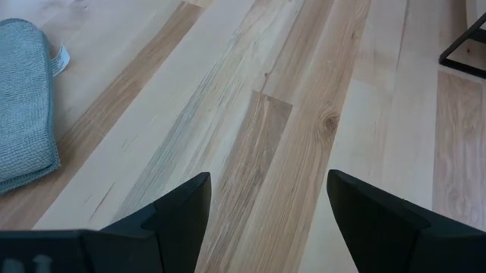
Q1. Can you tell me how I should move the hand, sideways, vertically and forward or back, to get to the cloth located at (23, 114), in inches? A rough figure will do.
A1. left by 7, up by 0 and forward by 3

